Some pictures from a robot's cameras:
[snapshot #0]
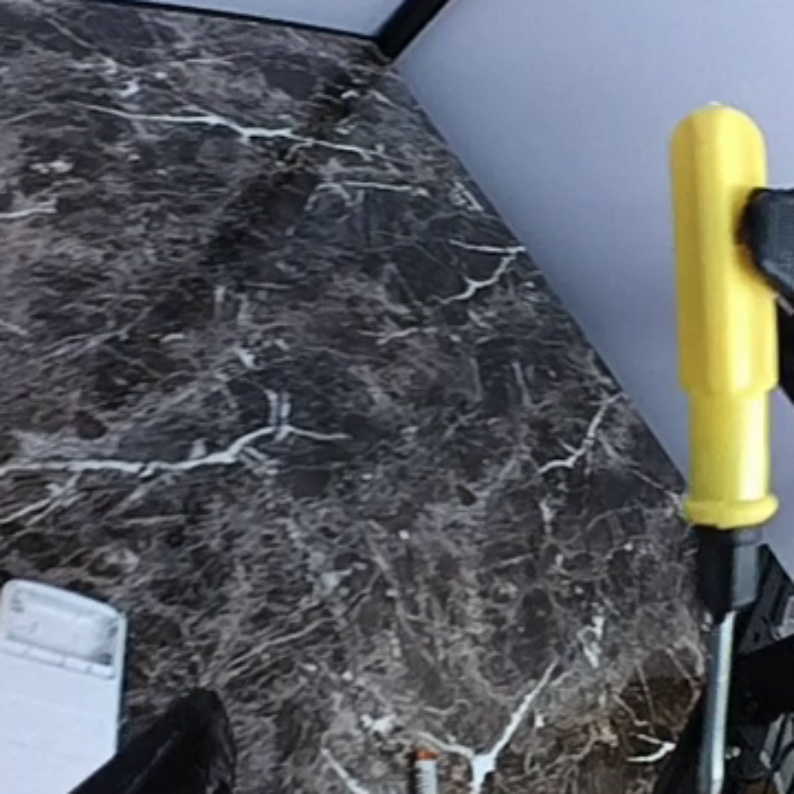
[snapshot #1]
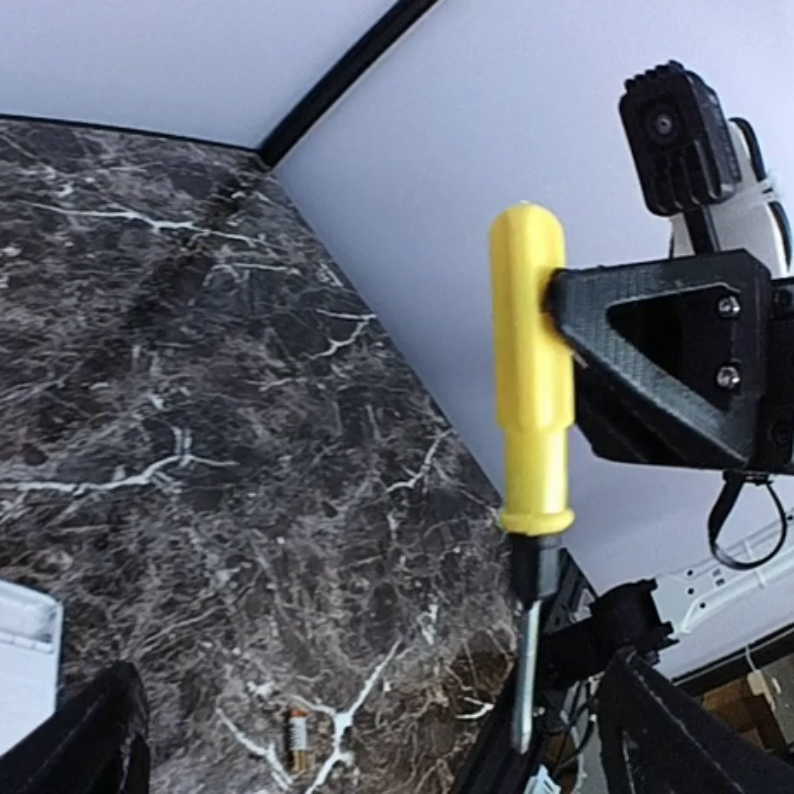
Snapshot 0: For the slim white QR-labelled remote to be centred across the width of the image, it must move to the right.
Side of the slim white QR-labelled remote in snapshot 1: left.
